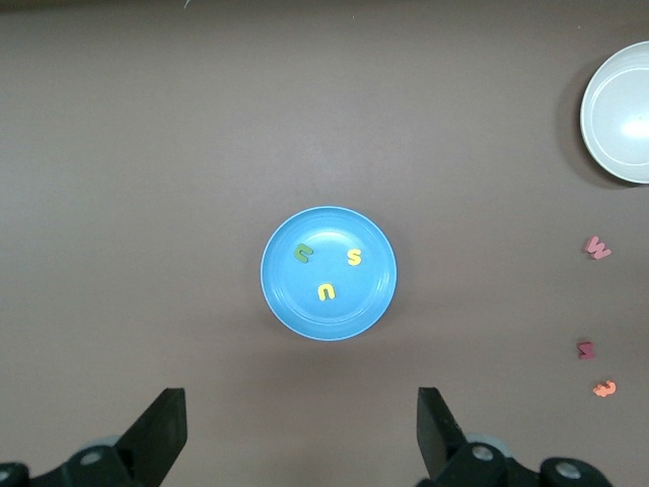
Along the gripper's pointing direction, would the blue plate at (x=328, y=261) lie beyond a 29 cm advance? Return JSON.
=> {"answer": true}
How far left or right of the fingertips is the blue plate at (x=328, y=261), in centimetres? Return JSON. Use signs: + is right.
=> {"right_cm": 1.0}
